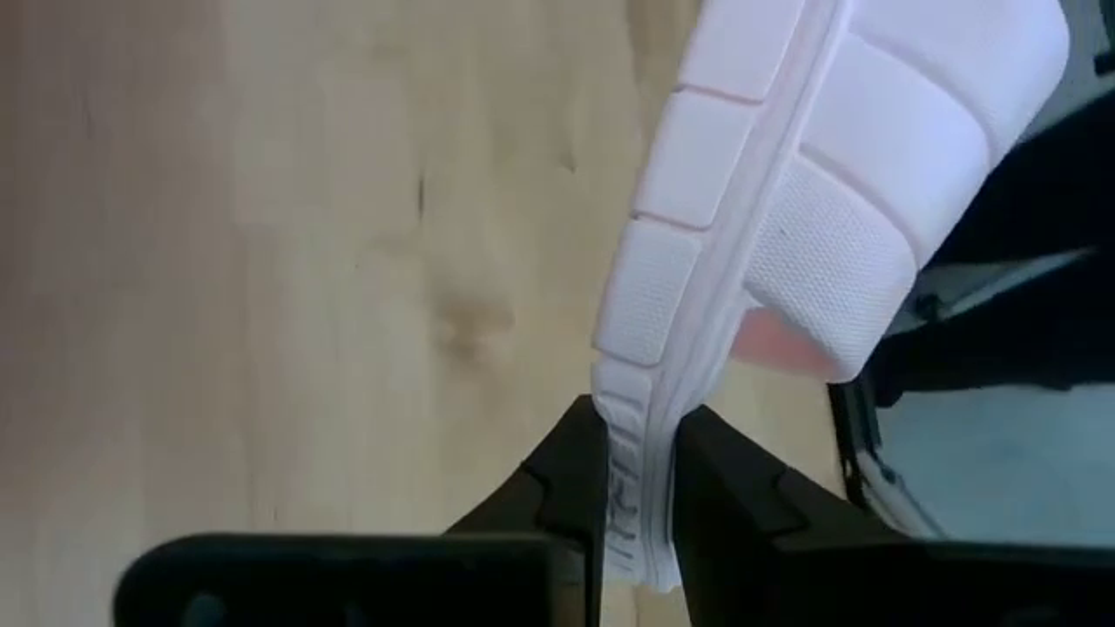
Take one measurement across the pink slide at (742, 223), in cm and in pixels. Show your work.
Real span: about 5.0 cm
Edge pixels: (649, 159), (887, 323)
Apparent span = sqrt((887 - 649)^2 + (323 - 159)^2) = 289 px
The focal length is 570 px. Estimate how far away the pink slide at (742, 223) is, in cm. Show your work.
Distance from the camera = focal length * real span / apparent span = 570 * 5.0 / 289 = 9.9 cm
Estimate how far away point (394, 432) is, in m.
0.293
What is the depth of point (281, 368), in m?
0.286
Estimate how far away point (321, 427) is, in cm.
28.6
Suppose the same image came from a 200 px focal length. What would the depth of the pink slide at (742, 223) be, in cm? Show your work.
Distance from the camera = focal length * real span / apparent span = 200 * 5.0 / 289 = 3.5 cm
